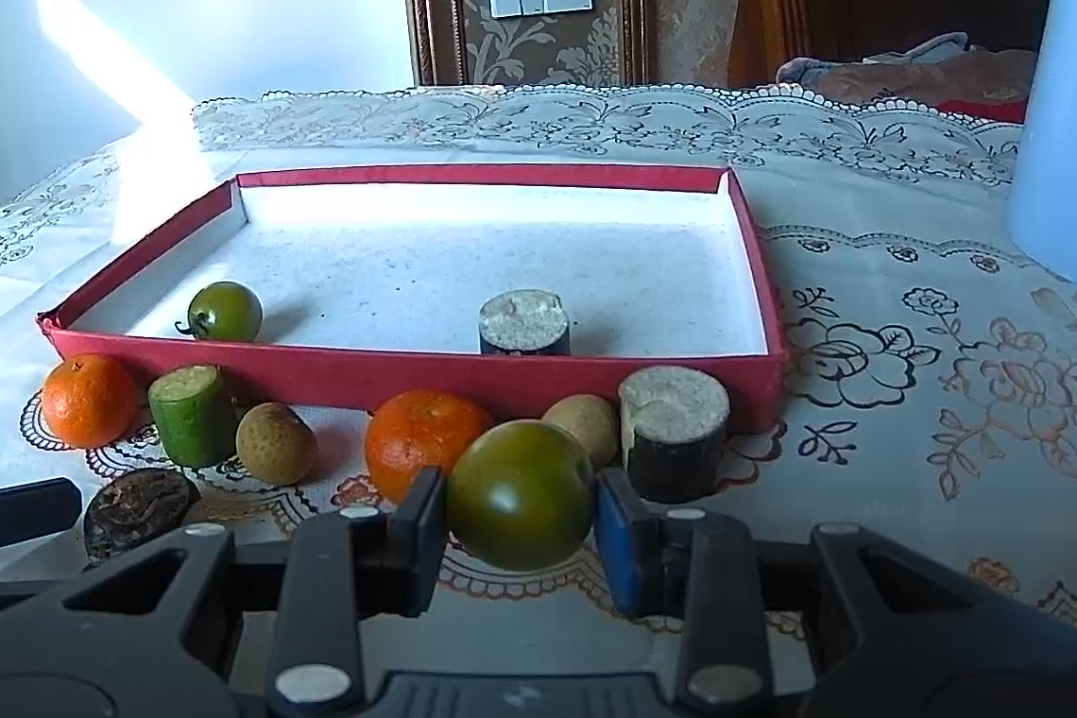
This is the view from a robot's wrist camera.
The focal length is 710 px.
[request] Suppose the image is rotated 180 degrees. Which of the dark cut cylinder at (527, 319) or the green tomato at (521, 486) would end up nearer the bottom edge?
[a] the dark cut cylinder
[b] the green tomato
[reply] [a]
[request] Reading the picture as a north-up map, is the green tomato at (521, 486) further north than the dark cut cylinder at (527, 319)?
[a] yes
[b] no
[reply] [b]
